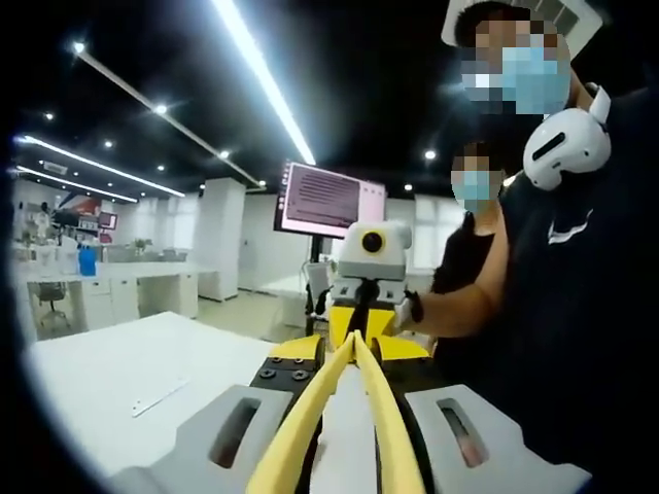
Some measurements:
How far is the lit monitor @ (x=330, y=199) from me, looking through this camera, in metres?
1.04 m
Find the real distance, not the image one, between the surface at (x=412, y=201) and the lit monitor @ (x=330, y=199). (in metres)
4.29 m
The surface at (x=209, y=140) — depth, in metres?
2.84 m
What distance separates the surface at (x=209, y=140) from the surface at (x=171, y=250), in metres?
2.51 m
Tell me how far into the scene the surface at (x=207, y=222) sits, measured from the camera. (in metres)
3.85 m
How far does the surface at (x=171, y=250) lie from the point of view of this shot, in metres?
3.58 m
